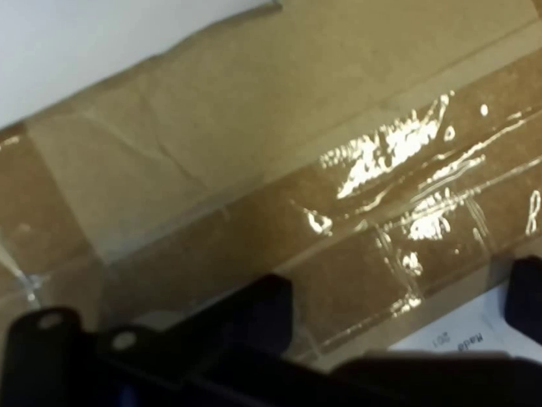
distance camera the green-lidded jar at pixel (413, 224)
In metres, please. can't see any green-lidded jar
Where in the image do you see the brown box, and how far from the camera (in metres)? (312, 153), 0.142m
